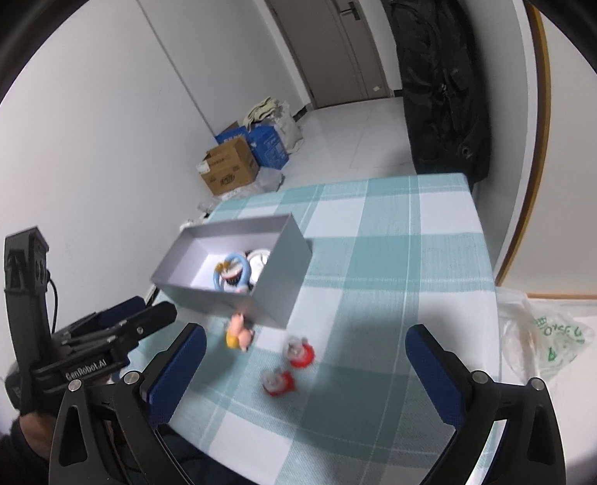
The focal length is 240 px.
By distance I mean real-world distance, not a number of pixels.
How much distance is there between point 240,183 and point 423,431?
1.239m

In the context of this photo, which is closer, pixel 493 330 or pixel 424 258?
pixel 493 330

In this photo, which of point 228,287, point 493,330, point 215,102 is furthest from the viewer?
point 215,102

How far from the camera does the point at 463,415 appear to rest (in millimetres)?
44

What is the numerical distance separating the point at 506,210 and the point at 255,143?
1253mm

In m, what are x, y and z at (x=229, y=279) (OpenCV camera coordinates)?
(-0.084, 0.044, 0.283)

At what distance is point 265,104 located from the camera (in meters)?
1.328

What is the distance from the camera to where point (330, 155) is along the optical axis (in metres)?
1.390

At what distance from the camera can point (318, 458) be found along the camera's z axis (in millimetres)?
120

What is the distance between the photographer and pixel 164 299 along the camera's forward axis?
0.323m

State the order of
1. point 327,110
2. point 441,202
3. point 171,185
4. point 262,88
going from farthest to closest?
point 327,110, point 262,88, point 171,185, point 441,202

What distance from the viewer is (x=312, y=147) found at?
157.0cm

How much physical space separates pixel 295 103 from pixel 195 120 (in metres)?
1.323

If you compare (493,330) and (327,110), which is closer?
(493,330)

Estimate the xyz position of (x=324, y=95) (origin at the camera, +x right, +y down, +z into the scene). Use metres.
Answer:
(0.255, -1.574, 2.184)

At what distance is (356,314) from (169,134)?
1.287 m

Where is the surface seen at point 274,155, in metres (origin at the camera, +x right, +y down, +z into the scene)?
(-0.150, -0.540, 1.405)

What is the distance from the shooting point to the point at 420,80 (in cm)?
28.6

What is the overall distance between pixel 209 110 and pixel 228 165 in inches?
19.78

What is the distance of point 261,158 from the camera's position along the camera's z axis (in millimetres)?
1320

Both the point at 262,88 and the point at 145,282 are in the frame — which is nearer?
the point at 145,282

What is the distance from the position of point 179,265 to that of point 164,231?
3.039ft

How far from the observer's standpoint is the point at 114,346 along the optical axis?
9.9 cm
